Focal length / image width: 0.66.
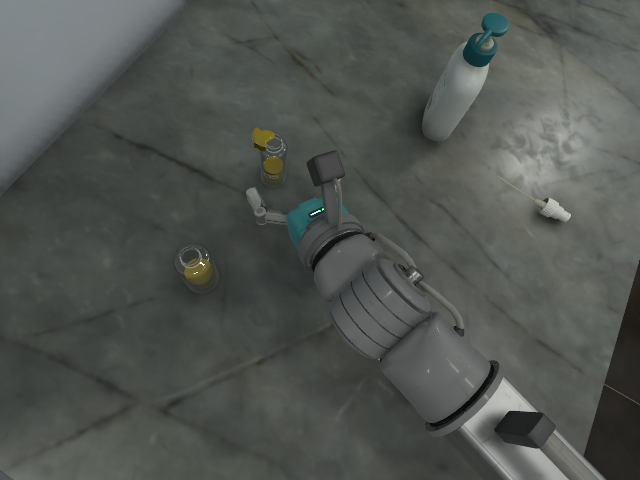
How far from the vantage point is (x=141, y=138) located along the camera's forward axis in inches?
20.87

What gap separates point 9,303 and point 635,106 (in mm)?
861

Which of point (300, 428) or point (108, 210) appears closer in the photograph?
point (300, 428)

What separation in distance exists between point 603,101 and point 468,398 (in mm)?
544

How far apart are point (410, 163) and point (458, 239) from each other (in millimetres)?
117

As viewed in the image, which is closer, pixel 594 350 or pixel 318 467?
pixel 318 467

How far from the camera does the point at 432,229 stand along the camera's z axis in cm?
53.0

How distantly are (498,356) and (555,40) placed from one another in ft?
1.665

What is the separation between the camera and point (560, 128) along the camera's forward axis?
1.991ft

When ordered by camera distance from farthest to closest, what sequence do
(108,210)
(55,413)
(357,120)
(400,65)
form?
(400,65), (357,120), (108,210), (55,413)

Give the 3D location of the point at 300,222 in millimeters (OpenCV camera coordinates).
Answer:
(-19, -17, 419)

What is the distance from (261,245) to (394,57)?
1.133ft

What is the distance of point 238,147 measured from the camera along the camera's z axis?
54.0cm

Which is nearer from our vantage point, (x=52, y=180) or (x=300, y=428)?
(x=300, y=428)

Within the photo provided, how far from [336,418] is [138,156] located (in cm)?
38.2

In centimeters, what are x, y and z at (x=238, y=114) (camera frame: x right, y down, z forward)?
(-10.7, -16.4, 55.7)

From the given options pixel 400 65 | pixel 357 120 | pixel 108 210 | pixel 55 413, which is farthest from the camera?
pixel 400 65

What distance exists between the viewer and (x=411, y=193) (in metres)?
0.545

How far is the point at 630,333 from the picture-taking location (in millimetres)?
1328

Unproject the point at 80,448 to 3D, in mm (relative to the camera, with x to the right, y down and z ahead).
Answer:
(-230, 200, 409)

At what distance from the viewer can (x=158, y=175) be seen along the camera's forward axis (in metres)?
0.515

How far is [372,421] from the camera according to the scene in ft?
1.463

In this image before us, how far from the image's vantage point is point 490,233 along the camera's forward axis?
1.762 feet
